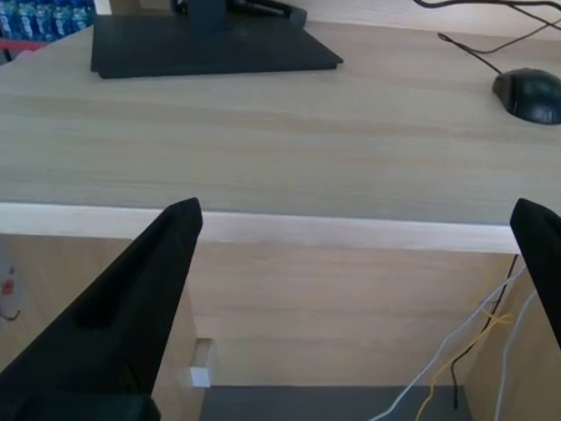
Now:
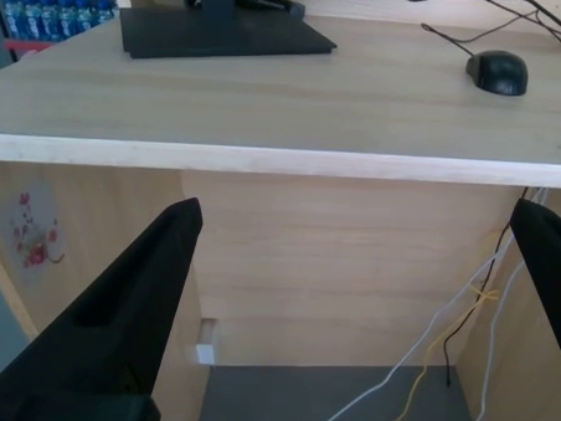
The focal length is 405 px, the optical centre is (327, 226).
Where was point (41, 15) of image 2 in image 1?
[35, 14]
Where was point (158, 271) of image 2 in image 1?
on the gripper
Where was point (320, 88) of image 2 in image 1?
[326, 113]
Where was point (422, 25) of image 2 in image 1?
[439, 34]
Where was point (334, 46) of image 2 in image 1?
[340, 61]
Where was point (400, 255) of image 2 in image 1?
[407, 274]
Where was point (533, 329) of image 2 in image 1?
[549, 357]
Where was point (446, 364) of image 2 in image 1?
[453, 384]
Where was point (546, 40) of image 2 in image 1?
out of view
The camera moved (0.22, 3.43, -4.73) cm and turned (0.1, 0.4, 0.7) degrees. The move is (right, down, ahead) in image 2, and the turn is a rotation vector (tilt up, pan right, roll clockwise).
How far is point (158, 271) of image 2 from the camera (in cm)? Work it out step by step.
In image 1: it moves with the camera, so can't triangulate
Depth: about 9.7 cm
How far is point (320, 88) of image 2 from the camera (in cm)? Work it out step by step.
In image 1: (326, 113)
Lens distortion: small
Corrected for the turn = (326, 113) rotated by (-0.1, -0.4, -0.7) degrees = (322, 114)
Parallax in y = 114 - 88 = 26 px
Pixels from centre = 114 - 226 = -112 px
Depth = (focal length * move down - pixels from centre * move ahead) / parallax = (405 * 3.43 - (-112) * (-4.73)) / 26 = (1389.15 - 529.76) / 26 = 859.39 / 26 = 33.1 cm
